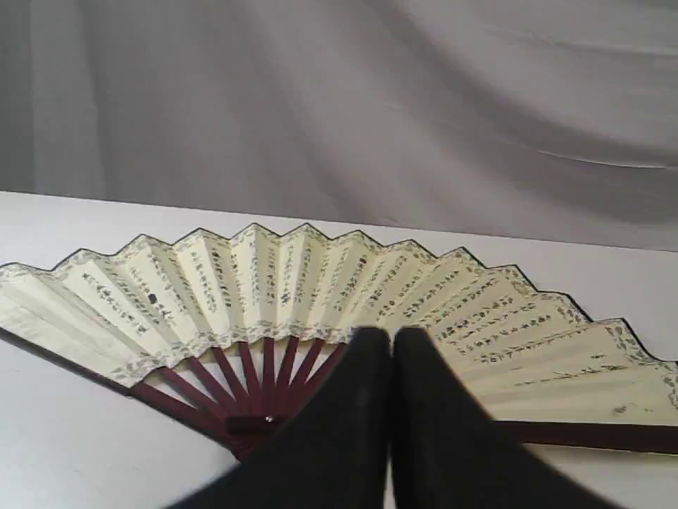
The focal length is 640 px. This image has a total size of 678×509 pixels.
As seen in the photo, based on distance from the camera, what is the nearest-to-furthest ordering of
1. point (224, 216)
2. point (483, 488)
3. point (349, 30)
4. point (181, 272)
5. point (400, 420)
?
point (483, 488) < point (400, 420) < point (181, 272) < point (224, 216) < point (349, 30)

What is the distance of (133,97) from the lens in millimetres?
1402

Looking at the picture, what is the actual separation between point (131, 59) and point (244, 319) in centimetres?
103.7

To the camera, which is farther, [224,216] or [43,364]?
[224,216]

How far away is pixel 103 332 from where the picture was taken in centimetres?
49.6

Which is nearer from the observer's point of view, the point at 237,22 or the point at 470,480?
the point at 470,480

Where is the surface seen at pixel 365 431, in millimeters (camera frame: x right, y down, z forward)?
(3, 22, 80)

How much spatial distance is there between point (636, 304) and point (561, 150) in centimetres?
85.7

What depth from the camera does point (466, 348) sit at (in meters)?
0.478

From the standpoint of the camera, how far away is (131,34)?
1349mm

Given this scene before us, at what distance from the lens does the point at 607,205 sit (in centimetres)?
138.3

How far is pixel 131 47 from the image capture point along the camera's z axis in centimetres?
136.0

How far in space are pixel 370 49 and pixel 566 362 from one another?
0.989 m

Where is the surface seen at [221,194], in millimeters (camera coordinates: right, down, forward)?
(-266, -138, 1474)

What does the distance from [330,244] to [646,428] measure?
32.7 cm

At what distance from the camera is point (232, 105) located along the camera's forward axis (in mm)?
1389

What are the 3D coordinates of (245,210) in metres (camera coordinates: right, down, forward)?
(-0.213, -0.102, 1.482)

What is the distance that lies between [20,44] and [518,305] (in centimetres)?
126.4

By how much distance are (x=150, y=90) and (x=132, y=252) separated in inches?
34.95

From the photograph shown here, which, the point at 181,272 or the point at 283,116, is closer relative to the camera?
the point at 181,272

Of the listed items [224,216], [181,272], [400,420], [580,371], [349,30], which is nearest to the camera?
[400,420]

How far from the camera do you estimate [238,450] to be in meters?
0.379

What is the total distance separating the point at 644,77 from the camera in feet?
4.134
